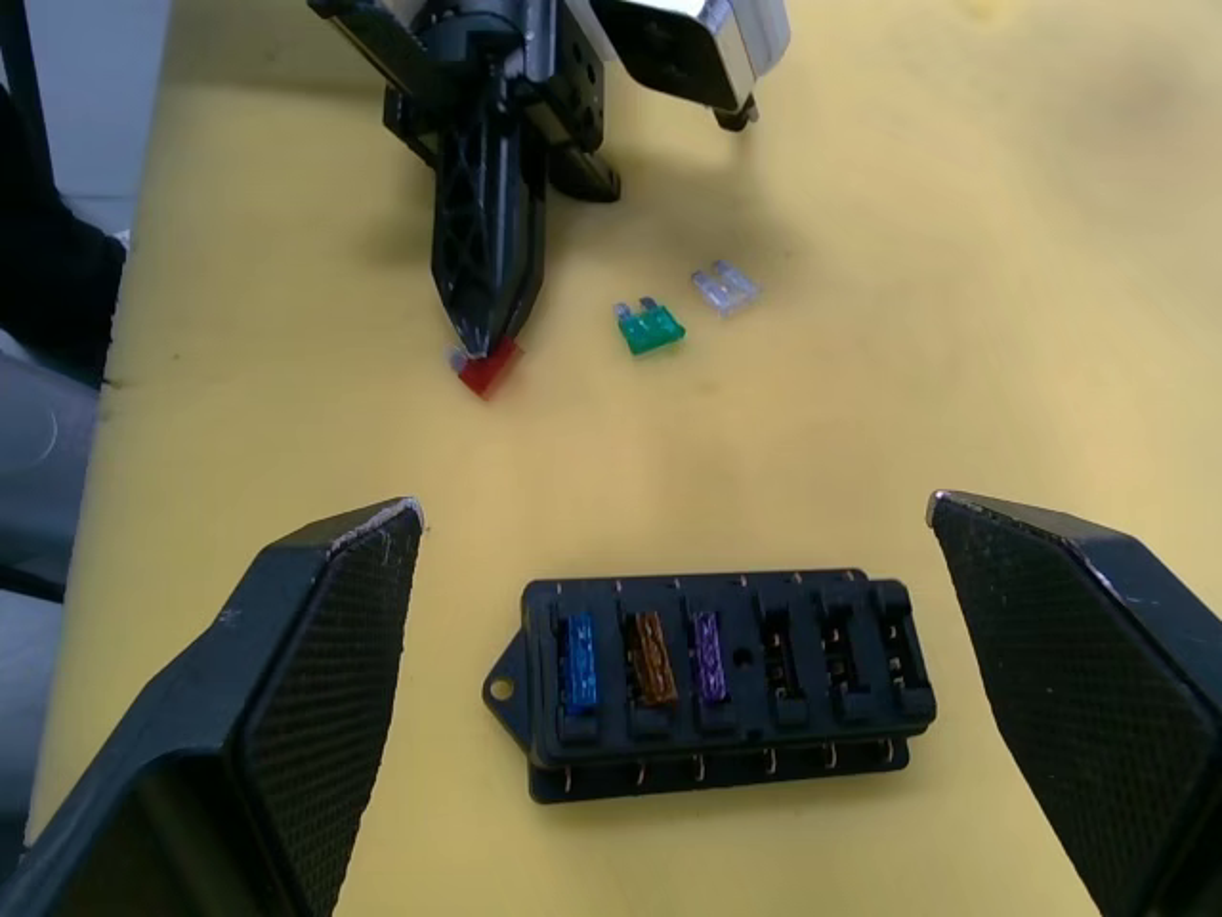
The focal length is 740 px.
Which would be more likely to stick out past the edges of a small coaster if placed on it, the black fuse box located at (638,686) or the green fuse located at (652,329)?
the black fuse box
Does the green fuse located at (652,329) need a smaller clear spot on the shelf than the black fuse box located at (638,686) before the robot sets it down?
yes
